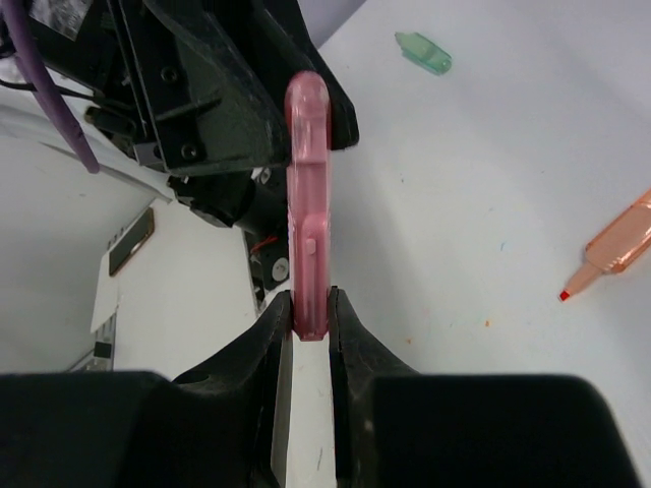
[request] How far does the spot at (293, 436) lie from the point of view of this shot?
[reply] about 39.7 centimeters
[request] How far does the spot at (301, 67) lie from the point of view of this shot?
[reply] about 13.0 centimeters
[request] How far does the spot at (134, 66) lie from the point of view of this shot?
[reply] about 16.6 centimeters
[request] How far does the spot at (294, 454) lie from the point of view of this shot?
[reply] about 38.9 centimeters
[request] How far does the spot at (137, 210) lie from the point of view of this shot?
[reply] about 91.5 centimeters
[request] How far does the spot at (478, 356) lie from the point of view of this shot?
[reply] about 30.8 centimeters
